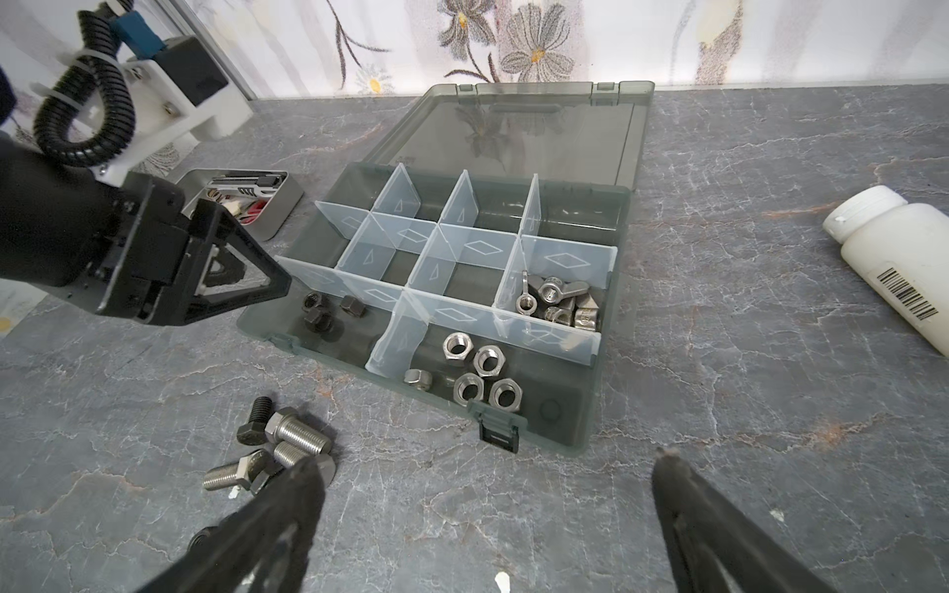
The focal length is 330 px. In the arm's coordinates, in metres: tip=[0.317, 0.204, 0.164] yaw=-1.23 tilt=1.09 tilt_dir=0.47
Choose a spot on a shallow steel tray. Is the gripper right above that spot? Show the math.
Shallow steel tray: at (278, 205)
Spot straight below the gripper: (538, 514)
Error right in the image ≈ -0.295 m
Error up in the image ≈ 0.303 m
Image right, in the arm's axes = (cos(yaw), sin(yaw)) = (cos(-1.23), sin(-1.23)) = (0.334, -0.942)
Image up, in the arm's axes = (-sin(yaw), cos(yaw)) = (0.942, 0.334)
Move = error right * image right + error up * image up = -0.295 * (0.334, -0.942) + 0.303 * (0.942, 0.334) = (0.187, 0.379) m
Target = tip + move = (0.317, 0.204) + (0.187, 0.379) = (0.504, 0.583) m
Distance to move = sqrt(0.187^2 + 0.379^2) = 0.423 m
Lined up (within 0.02 m)? 0.423 >= 0.02, so no
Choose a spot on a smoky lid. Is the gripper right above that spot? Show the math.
Smoky lid: at (539, 134)
Spot straight below the gripper: (538, 514)
Error right in the image ≈ 0.033 m
Error up in the image ≈ 0.364 m
Image right, in the arm's axes = (cos(yaw), sin(yaw)) = (cos(-1.23), sin(-1.23)) = (0.334, -0.942)
Image up, in the arm's axes = (-sin(yaw), cos(yaw)) = (0.942, 0.334)
Move = error right * image right + error up * image up = 0.033 * (0.334, -0.942) + 0.364 * (0.942, 0.334) = (0.354, 0.090) m
Target = tip + move = (0.317, 0.204) + (0.354, 0.090) = (0.671, 0.294) m
Distance to move = sqrt(0.354^2 + 0.090^2) = 0.365 m
Lined up (within 0.02 m)? 0.365 >= 0.02, so no
